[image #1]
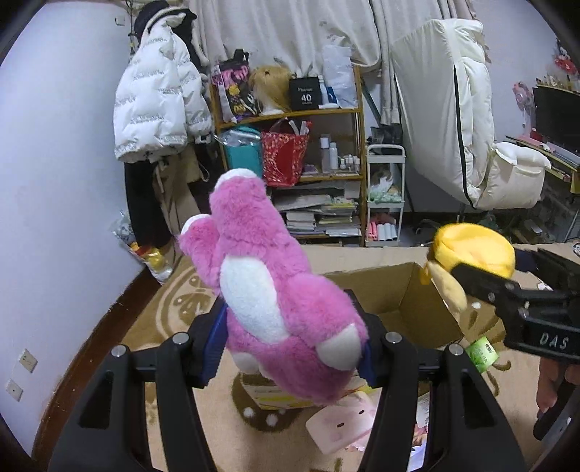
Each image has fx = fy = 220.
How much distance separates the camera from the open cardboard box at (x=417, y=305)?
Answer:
~28 centimeters
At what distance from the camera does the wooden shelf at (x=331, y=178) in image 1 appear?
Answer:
~104 centimeters
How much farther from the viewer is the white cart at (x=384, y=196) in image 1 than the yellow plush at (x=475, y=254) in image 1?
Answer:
~91 centimeters
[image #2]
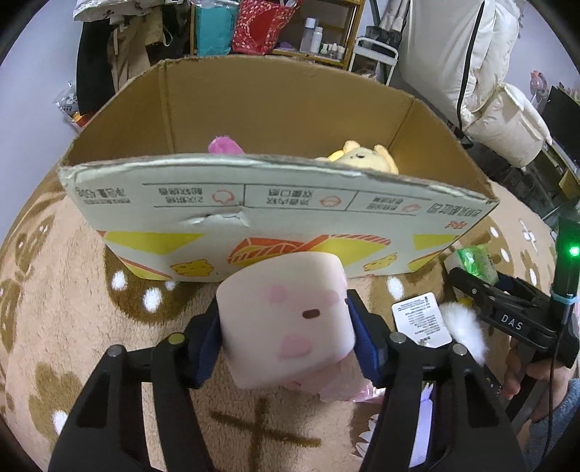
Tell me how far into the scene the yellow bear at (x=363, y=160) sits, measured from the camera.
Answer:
~18 centimeters
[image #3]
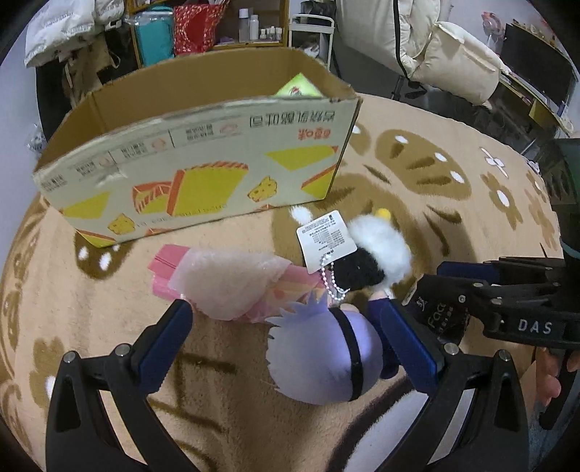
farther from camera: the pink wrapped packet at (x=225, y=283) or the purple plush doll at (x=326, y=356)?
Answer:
the pink wrapped packet
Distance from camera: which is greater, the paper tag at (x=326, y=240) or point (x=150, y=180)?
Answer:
the paper tag at (x=326, y=240)
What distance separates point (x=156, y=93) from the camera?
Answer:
~18 centimeters
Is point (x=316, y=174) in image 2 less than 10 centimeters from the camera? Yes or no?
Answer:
yes
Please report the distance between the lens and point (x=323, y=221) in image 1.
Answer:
~121 centimeters
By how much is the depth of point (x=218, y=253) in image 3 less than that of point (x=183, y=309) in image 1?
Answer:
27 centimeters
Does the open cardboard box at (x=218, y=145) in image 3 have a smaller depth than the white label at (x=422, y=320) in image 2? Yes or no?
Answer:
yes
